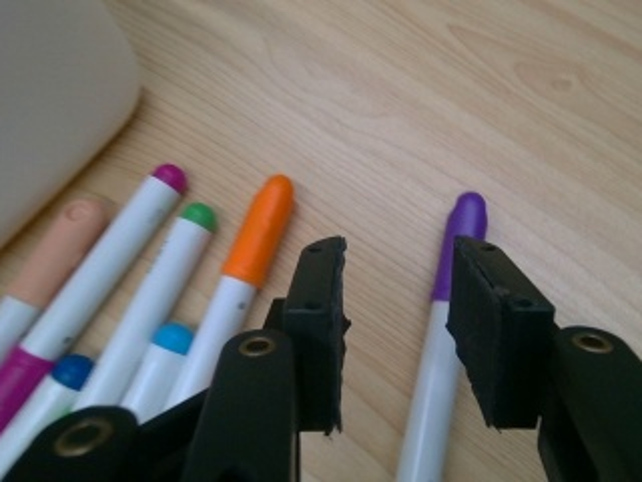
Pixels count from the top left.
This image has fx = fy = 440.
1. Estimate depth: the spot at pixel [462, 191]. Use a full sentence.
Along the camera's viewing axis, the spot at pixel [462, 191] is 18.5 cm out.
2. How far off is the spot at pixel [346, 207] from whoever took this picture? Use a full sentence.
The spot at pixel [346, 207] lies at roughly 18.8 cm from the camera.
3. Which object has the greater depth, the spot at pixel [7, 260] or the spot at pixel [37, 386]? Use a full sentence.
Of the spot at pixel [7, 260] and the spot at pixel [37, 386], the one sitting further away is the spot at pixel [7, 260].
